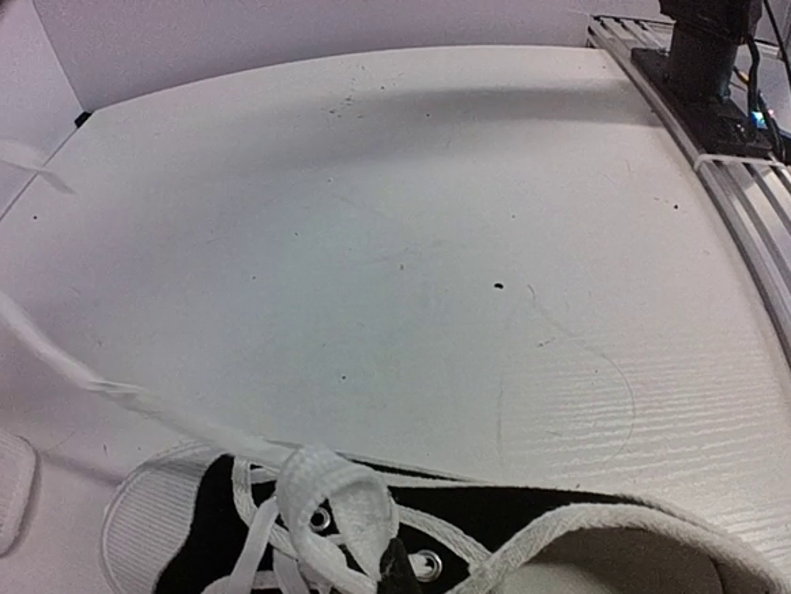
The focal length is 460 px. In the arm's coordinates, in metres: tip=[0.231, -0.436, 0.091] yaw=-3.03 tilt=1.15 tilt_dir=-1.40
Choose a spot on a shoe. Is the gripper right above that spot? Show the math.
Shoe: at (547, 571)
Spot straight below the gripper: (414, 593)
Offset right in the image ≈ 0.045 m
Offset up in the image ≈ 0.000 m
Image right, in the arm's axes = (cos(yaw), sin(yaw)) = (cos(-3.03), sin(-3.03)) = (-0.994, -0.111)
Image up, in the arm's axes = (-sin(yaw), cos(yaw)) = (0.111, -0.994)
Move = offset right × image right + offset up × image up = 0.045 × (-0.994, -0.111) + 0.000 × (0.111, -0.994) = (-0.045, -0.005) m
Goal = tip + move = (0.231, -0.436) + (-0.045, -0.005) = (0.186, -0.441) m
Length of the move = √((-0.045)² + (-0.005)²) = 0.045 m
Lined up (within 0.02 m)? 0.045 ≥ 0.02, so no
